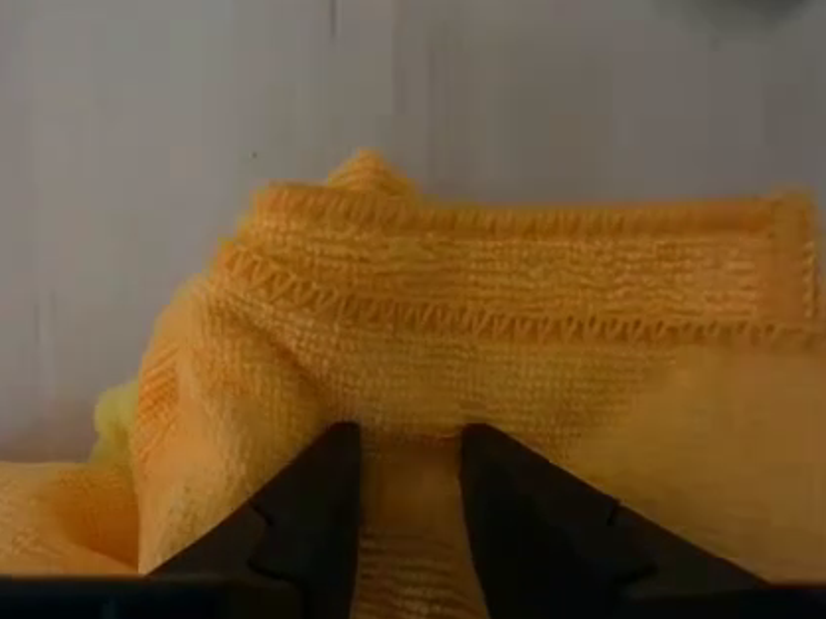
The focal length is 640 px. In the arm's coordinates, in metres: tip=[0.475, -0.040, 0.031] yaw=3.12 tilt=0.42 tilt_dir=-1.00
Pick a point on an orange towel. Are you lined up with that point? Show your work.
Orange towel: pixel (518, 325)
Going straight down, the gripper lands at: (423, 461)
Gap right in the picture: about 0.016 m
Gap up in the picture: about 0.022 m
Picture right, in the arm's axes = (cos(yaw), sin(yaw)) = (cos(3.12), sin(3.12)) = (-1.000, 0.022)
Picture up, in the arm's axes = (-sin(yaw), cos(yaw)) = (-0.022, -1.000)
Move = gap right * picture right + gap up * picture up = 0.016 * (-1.000, 0.022) + 0.022 * (-0.022, -1.000) = (-0.016, -0.022) m
New position = tip + move = (0.475, -0.040) + (-0.016, -0.022) = (0.459, -0.062) m
Distance to move = sqrt((-0.016)^2 + (-0.022)^2) = 0.027 m
Lined up (within 0.02 m)? 0.027 >= 0.02, so no
